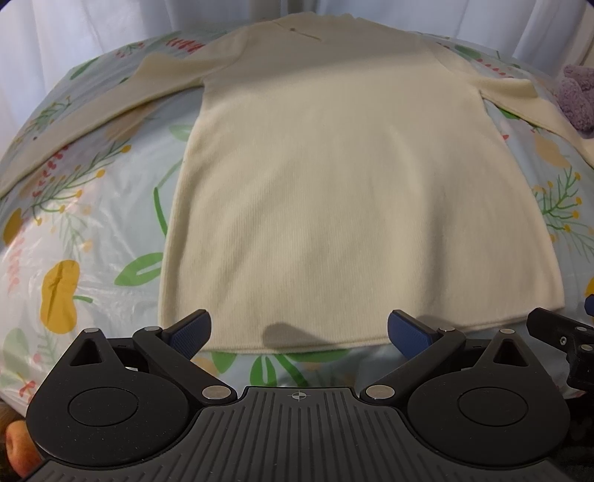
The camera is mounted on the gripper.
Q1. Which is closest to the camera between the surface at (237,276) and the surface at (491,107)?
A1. the surface at (237,276)

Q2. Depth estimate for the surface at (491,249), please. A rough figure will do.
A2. 21 cm

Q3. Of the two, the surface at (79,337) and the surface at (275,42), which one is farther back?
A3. the surface at (275,42)

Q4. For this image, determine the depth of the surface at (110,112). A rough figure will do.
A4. 31 cm

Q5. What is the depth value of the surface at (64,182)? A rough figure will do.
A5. 25 cm

